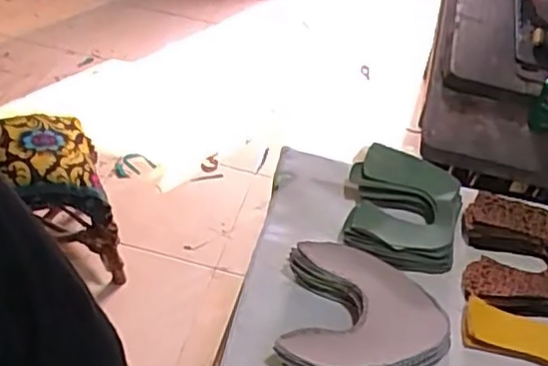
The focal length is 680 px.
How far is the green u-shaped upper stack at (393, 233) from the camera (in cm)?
84.0
